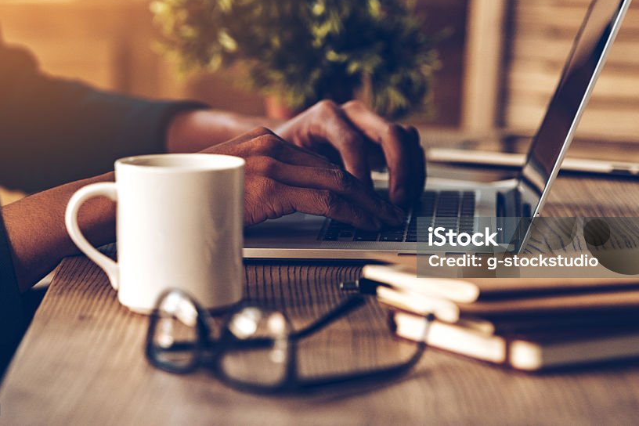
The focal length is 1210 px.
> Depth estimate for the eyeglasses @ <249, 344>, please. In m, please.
Approximately 0.697 m
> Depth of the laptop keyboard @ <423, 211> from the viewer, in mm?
Approximately 953 mm
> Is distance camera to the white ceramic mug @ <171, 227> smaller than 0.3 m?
No
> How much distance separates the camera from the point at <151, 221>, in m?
Approximately 0.722 m
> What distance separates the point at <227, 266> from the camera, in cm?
Approximately 73.5 cm
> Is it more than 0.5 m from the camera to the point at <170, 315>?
Yes
